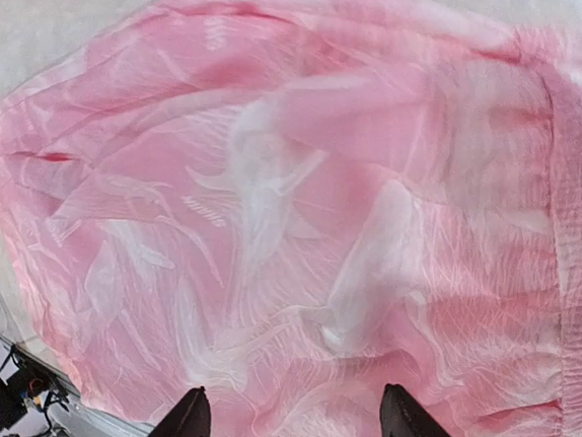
Does the gap between the lens and the surface at (52, 245) exceed 20 inches?
no
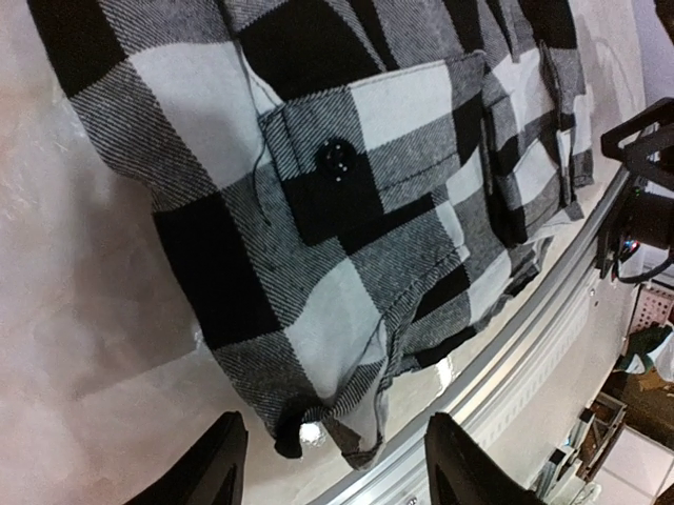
Does the gap between the lens and the surface at (86, 314) exceed 9 inches?
no
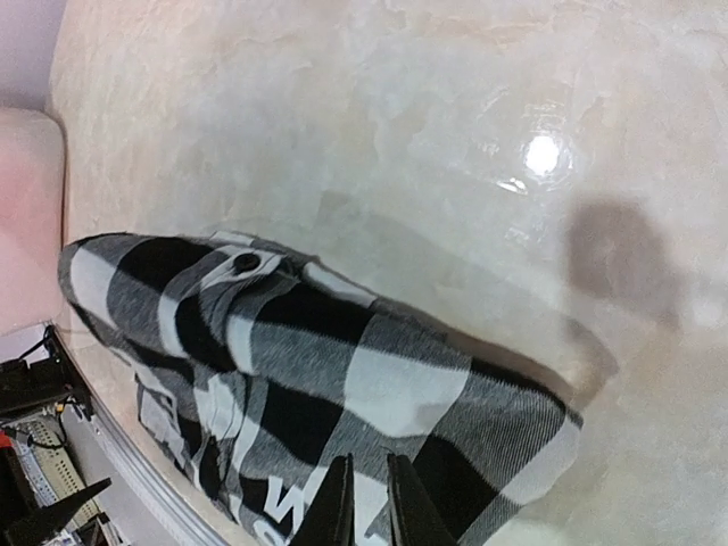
Does the gap between the lens and the surface at (327, 72) exceed 5.1 inches?
yes
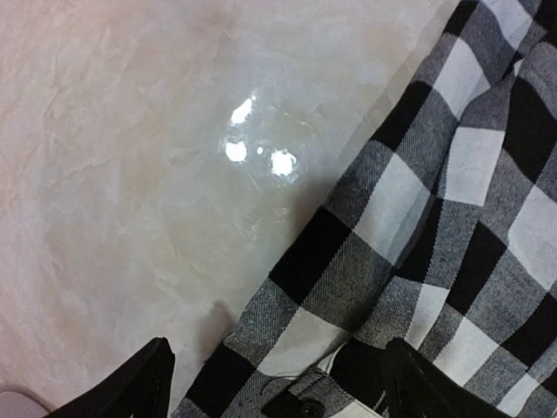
Does the gap between the lens and the surface at (490, 298) exceed 8 inches?
no
